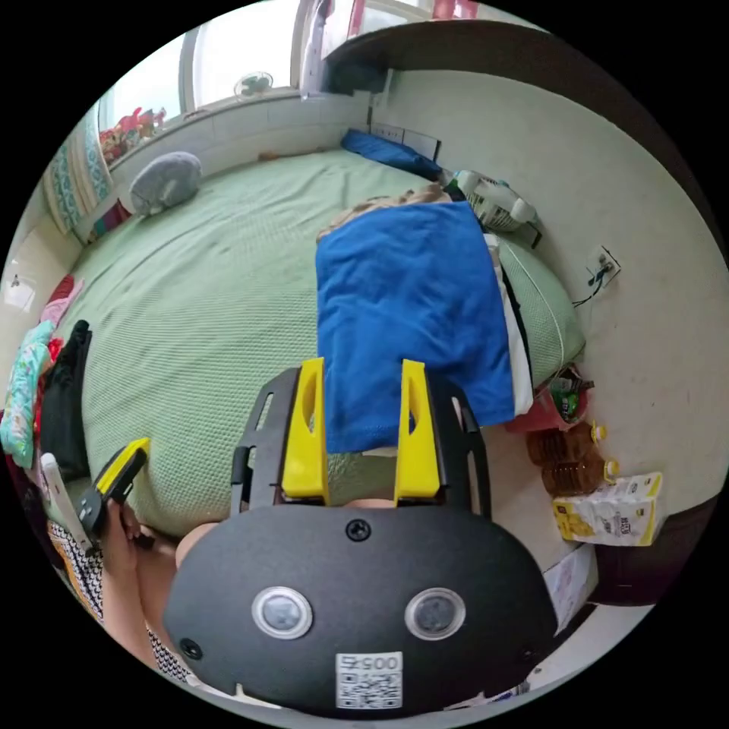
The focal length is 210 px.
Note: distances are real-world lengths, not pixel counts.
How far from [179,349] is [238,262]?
0.701ft

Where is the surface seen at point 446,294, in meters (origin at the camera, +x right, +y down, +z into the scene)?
(0.096, -0.088, 0.236)

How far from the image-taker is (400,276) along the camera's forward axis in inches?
9.48

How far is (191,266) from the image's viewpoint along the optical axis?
1.187ft

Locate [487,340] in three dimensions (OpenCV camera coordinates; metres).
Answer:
(0.146, -0.033, 0.233)

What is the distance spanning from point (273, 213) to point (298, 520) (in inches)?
26.02

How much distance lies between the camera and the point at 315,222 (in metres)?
0.43

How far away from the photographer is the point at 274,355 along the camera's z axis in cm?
28.7

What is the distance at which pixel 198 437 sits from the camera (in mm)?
233

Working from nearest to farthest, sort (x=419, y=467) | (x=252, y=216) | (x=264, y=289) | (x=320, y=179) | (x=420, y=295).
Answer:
(x=419, y=467) → (x=420, y=295) → (x=264, y=289) → (x=252, y=216) → (x=320, y=179)

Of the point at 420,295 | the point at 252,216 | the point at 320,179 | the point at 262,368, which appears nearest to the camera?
the point at 420,295

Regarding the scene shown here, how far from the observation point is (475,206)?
488 mm

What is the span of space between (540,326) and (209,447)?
0.65 m

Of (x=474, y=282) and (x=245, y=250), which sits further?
(x=245, y=250)

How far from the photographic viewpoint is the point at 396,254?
24.5 cm

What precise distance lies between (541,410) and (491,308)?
627 mm

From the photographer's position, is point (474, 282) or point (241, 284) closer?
point (474, 282)

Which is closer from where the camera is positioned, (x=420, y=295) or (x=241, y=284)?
(x=420, y=295)

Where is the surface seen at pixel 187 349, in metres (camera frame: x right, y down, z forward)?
(-0.304, -0.030, 0.281)

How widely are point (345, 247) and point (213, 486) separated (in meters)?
0.37

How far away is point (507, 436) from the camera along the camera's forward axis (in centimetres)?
79.9

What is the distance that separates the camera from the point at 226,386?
0.26m

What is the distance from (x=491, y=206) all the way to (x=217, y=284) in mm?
727
